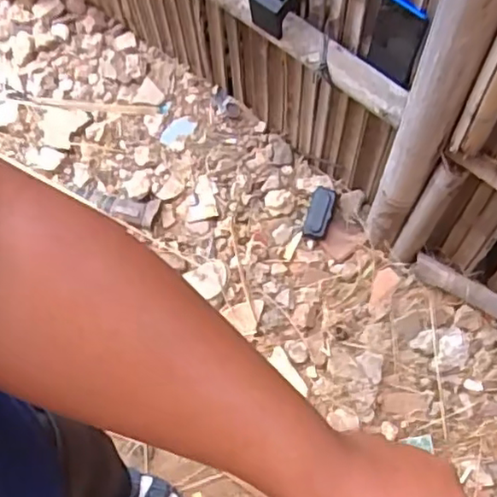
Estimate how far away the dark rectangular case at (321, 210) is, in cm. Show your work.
Edges: (328, 187), (311, 240)
True size ≈ 11.2 cm
Size in the image = √((328 - 311)² + (240 - 187)²) = 56 px
Focal length ≈ 620 px
Distance from the camera = focal length × true size / size in the image = 620 × 11.2 / 56 = 124.0 cm
